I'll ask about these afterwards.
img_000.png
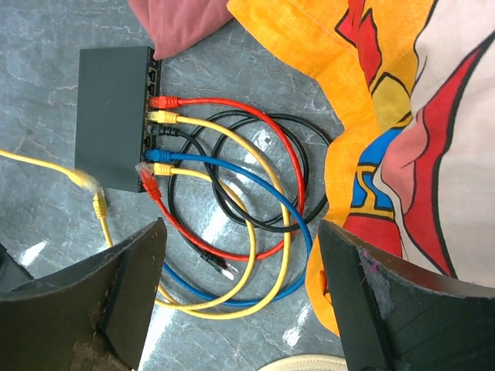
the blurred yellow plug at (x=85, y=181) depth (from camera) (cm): 36.3
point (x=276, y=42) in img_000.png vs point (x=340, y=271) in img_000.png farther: point (x=276, y=42) in img_000.png
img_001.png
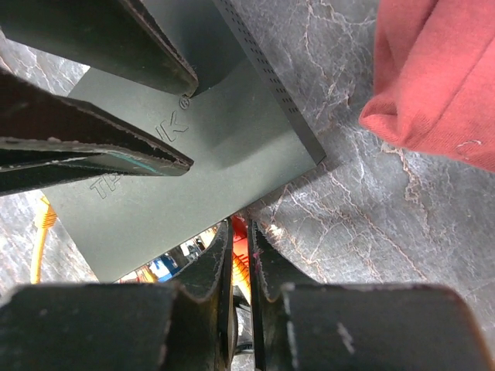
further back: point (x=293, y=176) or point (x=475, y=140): point (x=293, y=176)
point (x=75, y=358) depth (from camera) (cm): 2.9
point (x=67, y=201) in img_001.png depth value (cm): 18.4
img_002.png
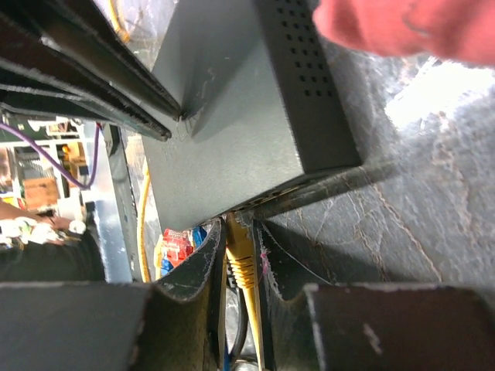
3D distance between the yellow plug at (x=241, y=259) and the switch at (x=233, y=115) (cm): 6.7
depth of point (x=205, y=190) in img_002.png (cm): 14.3
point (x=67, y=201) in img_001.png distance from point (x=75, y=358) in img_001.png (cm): 18.1
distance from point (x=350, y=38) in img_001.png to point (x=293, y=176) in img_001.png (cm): 6.2
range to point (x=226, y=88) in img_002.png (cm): 11.4
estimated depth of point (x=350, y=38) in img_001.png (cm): 12.4
